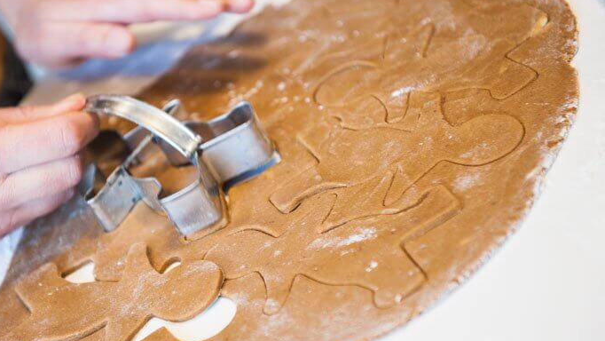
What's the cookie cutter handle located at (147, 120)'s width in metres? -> About 0.012 metres.
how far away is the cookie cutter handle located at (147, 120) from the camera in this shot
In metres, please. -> About 0.466 metres.
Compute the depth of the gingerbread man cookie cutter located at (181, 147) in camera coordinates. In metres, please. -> About 0.459 metres.
